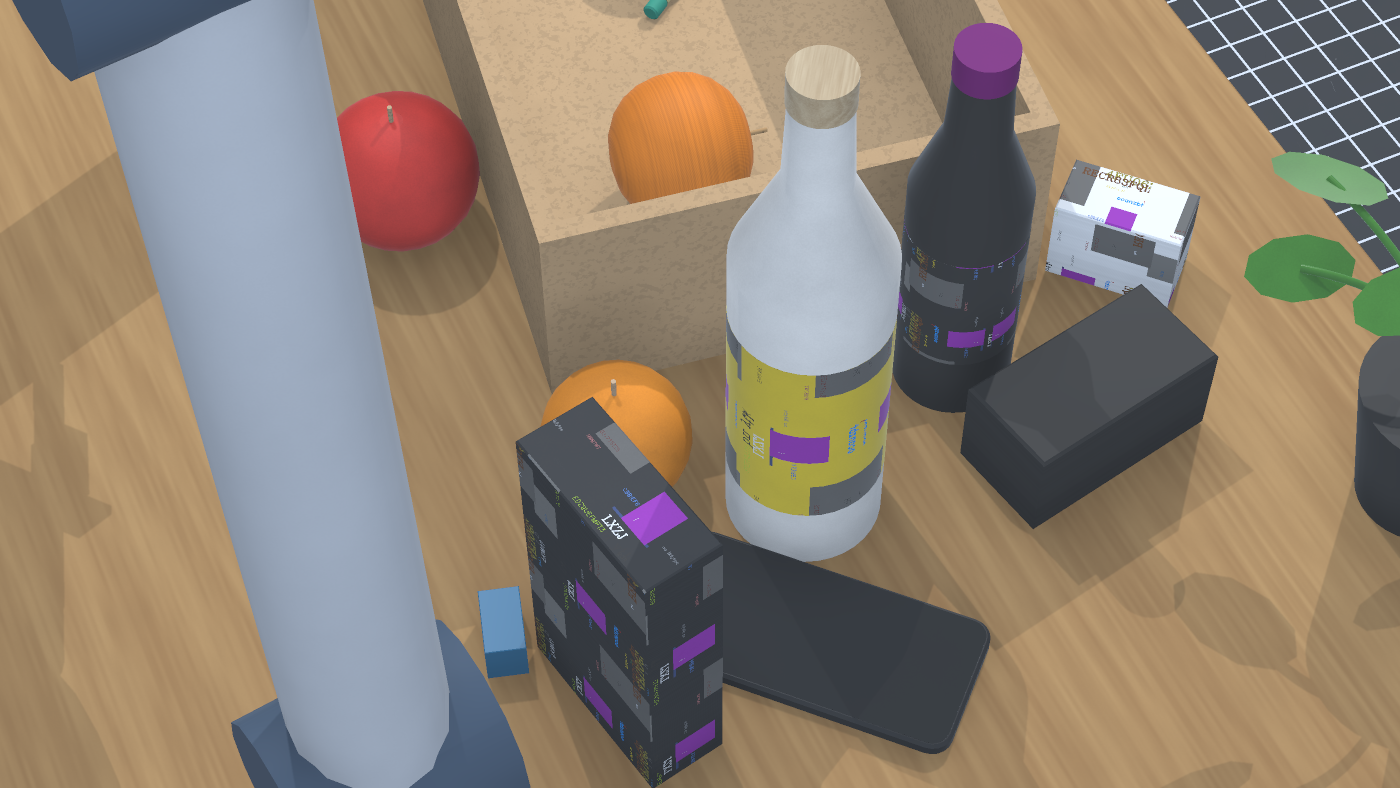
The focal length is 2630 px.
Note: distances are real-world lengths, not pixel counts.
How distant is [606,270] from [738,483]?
120 millimetres

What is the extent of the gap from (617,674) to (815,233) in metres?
0.21

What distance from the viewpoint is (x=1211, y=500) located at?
1287mm

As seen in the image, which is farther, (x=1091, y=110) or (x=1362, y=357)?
(x=1091, y=110)

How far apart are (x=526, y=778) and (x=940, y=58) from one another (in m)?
0.50

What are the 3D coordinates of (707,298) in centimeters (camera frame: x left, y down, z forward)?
(-0.4, -4.7, 130.1)

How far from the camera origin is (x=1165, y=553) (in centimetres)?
126.9

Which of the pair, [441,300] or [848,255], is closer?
[848,255]

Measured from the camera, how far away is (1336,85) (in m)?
2.29

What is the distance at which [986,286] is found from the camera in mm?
1239

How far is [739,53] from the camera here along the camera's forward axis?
146.2cm

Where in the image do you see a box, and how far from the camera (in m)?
[624, 590], 1.080 m

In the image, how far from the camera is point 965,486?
4.242 ft

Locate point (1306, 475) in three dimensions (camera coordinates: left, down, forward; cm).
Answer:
(-29.8, 4.0, 129.6)

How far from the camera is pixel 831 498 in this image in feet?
4.02

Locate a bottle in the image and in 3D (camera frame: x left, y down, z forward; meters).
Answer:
[965,230], at (-0.122, -0.075, 1.207)

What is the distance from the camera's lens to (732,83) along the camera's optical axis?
1449 millimetres

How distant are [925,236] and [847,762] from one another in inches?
9.65

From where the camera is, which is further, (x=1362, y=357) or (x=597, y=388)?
(x=1362, y=357)
